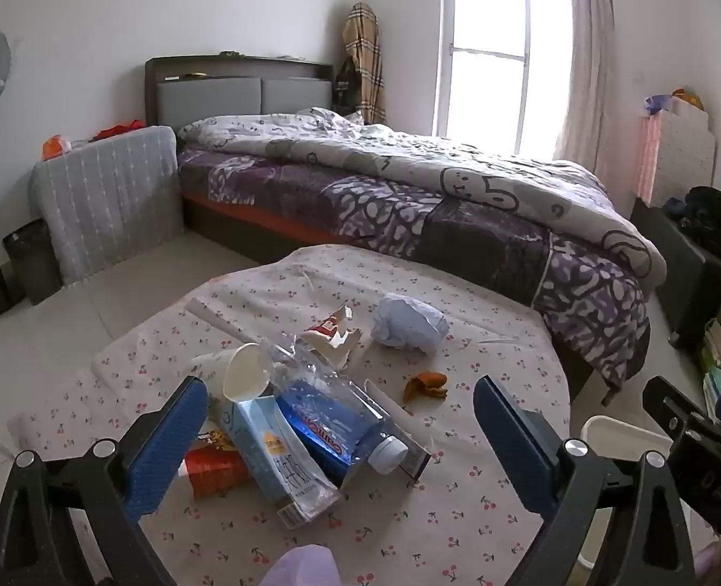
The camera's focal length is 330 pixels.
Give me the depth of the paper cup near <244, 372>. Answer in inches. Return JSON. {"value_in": 11.9}
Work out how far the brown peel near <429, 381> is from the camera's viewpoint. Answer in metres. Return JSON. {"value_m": 0.371}
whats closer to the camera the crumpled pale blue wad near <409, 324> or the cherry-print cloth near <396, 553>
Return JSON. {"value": "cherry-print cloth"}
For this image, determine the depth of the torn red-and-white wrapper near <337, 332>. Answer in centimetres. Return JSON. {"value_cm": 39.9}
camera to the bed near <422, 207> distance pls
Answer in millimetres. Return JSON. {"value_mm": 710}
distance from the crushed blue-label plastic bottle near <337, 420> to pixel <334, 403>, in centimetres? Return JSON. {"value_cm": 1.7}
